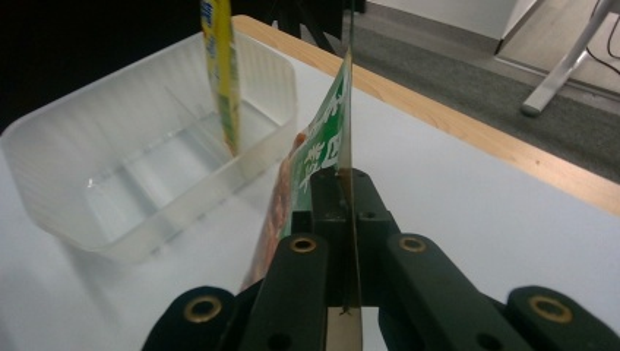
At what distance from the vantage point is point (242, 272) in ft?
0.895

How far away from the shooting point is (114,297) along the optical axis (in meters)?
0.268

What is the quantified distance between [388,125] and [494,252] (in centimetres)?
17.1

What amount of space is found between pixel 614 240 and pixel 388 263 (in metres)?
0.307

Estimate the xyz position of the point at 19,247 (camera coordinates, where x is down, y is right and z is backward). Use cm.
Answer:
(7.0, -28.0, -30.6)

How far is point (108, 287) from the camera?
27.4cm

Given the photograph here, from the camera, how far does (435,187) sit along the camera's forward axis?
0.309 metres

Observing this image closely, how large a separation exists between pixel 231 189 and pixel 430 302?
0.910 feet

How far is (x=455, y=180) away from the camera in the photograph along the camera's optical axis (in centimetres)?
31.3

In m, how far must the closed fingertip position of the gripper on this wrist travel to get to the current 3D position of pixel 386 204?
0.202

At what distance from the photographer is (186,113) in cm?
35.7

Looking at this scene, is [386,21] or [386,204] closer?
[386,204]

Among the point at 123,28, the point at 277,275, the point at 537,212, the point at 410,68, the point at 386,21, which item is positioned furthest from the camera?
the point at 386,21

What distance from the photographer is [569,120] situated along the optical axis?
123.4 centimetres

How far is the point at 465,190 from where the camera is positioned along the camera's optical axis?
305 millimetres

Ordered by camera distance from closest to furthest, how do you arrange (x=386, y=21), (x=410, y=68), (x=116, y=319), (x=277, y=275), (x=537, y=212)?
1. (x=277, y=275)
2. (x=116, y=319)
3. (x=537, y=212)
4. (x=410, y=68)
5. (x=386, y=21)

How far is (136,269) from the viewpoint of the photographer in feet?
0.926

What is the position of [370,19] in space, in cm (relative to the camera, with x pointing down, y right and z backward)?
(-88.4, 34.8, -180.2)

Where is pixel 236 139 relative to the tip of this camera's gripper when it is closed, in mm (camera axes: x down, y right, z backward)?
(-38, -73, -167)

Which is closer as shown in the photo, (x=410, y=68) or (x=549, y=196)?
(x=549, y=196)

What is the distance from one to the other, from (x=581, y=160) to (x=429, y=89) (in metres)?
0.610

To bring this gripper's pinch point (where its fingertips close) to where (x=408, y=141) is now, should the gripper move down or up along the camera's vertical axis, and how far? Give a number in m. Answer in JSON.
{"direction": "up", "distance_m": 0.044}

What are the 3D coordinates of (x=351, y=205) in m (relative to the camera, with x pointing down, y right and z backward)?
(0.008, 0.011, -0.085)

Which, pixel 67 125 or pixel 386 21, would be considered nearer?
pixel 67 125

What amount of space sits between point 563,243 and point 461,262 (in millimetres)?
88

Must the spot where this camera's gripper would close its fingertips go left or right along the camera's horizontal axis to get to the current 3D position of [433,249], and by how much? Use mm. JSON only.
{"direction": "right", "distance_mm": 18}

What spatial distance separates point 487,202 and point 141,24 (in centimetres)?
133.6
